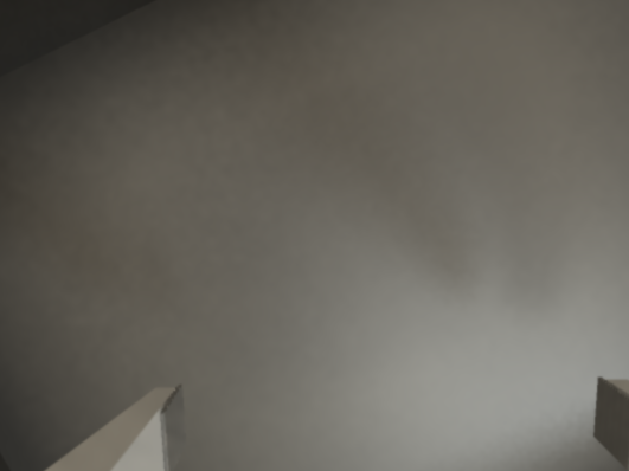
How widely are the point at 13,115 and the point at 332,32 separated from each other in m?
0.104

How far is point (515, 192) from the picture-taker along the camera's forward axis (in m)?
0.147

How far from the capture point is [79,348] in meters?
0.162

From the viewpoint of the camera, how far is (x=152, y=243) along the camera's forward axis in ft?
0.508

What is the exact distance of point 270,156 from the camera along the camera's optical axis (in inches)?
5.86

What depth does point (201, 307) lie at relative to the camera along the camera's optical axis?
158 mm

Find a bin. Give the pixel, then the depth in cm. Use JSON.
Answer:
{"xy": [321, 221], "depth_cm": 15.1}

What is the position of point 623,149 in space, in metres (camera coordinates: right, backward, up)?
(0.096, -0.144, 0.027)

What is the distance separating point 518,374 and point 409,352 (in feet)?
0.124

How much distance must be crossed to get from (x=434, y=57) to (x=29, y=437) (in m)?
0.189

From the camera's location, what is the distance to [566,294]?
0.497 feet

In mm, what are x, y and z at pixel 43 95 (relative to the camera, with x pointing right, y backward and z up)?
(-86, -149, 44)

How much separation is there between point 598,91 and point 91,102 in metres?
0.157

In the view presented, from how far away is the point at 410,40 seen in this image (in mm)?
141

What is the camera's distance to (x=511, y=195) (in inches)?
5.80
